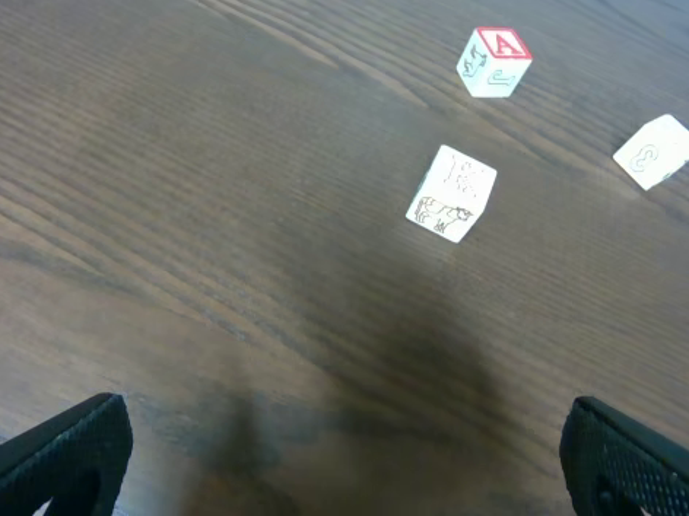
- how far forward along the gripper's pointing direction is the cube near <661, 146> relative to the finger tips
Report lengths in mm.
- That'd be 210 mm.
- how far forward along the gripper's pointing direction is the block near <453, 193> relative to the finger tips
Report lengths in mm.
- That'd be 139 mm.
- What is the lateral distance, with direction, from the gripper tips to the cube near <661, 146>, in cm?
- Just about 19.1 cm right.
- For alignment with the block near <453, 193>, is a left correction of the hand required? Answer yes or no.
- no
